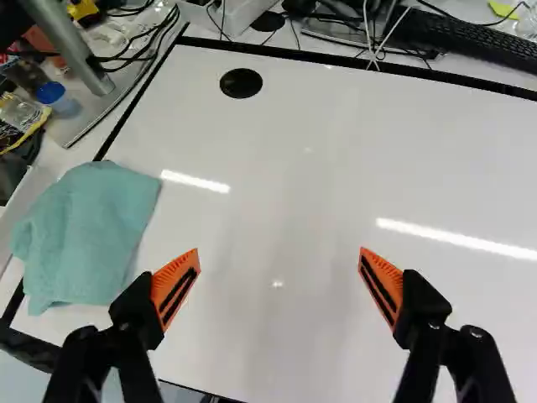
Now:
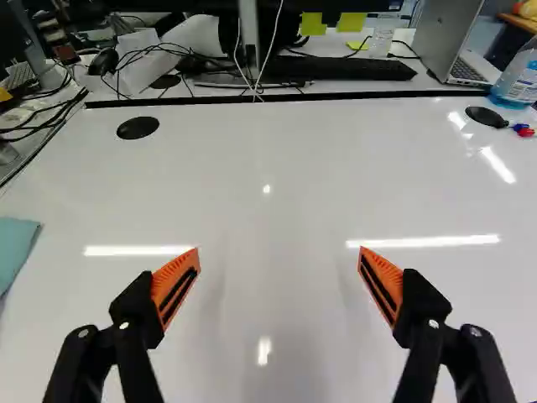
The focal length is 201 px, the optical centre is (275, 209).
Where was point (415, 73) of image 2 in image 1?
out of view
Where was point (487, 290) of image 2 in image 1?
out of view
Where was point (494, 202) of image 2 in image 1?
out of view
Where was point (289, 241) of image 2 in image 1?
[403, 261]
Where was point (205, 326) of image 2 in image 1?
[322, 325]
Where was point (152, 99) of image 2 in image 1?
[255, 45]
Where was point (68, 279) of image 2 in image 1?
[199, 248]
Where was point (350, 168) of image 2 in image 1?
[476, 189]
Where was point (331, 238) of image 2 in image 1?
[445, 268]
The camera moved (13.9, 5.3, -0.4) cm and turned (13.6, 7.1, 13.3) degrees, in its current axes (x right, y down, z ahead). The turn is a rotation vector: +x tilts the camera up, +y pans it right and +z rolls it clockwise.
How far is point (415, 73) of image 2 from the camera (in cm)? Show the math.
In image 1: out of view, so can't triangulate
Depth: about 55.0 cm
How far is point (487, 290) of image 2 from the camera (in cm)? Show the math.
In image 1: out of view, so can't triangulate
Depth: about 23.2 cm
